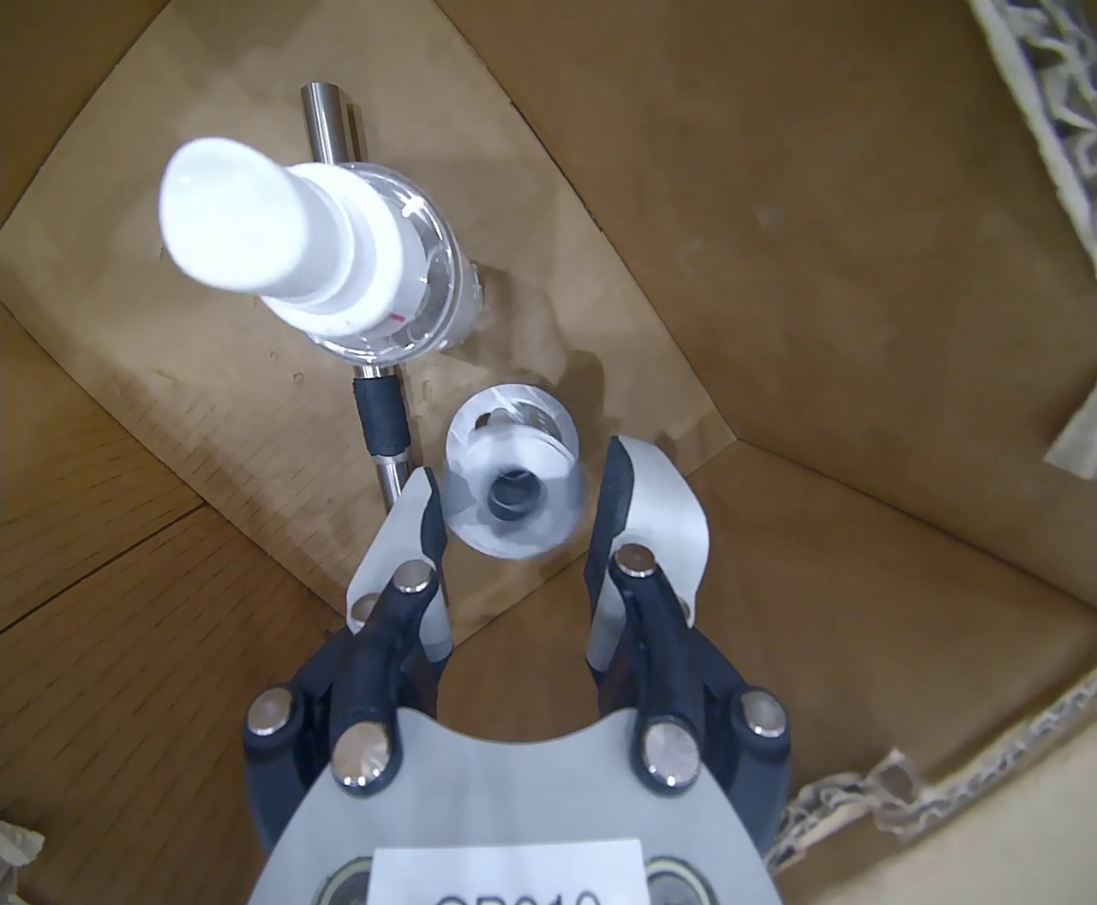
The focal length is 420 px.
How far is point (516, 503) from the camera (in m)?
0.14
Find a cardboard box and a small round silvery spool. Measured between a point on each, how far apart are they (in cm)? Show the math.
Cardboard box: at (771, 257), depth ~ 9.1 cm
Small round silvery spool: at (514, 500), depth ~ 14.4 cm
Offset in the image plane ~ 8.7 cm
Depth offset = 14.4 - 9.1 = 5.3 cm
Straight-line distance = sqrt(offset in the image plane**2 + depth offset**2) = sqrt(8.7**2 + 5.3**2) = 10.2 cm
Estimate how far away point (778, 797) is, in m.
0.06
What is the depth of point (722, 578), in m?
0.15
